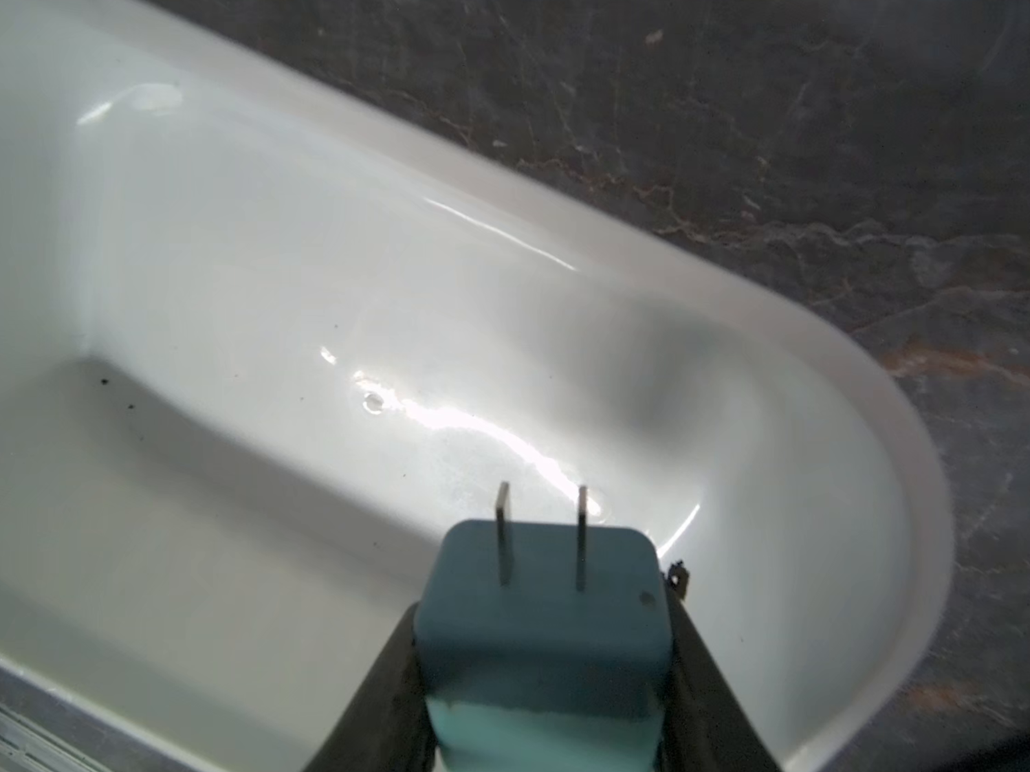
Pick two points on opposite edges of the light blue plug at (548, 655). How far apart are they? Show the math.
Actual span ≈ 4.1 cm
Edge pixels: (417, 655), (672, 655)
Apparent span = 672 − 417 = 255 px
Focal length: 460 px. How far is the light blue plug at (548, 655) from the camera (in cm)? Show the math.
Depth = focal length × actual span ÷ apparent span = 460 × 4.1 ÷ 255 = 7.4 cm
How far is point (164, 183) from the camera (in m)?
0.142
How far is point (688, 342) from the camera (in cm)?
12.9
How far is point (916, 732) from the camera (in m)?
0.160
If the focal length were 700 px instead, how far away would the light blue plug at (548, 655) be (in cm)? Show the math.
Depth = focal length × actual span ÷ apparent span = 700 × 4.1 ÷ 255 = 11.3 cm
